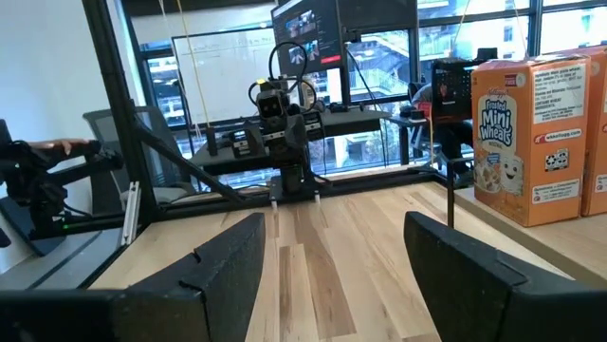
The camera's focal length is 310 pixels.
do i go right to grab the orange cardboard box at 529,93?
yep
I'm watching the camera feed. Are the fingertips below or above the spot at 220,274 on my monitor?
above
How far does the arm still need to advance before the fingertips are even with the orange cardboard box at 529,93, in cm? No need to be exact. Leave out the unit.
12
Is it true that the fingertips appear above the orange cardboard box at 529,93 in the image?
nope
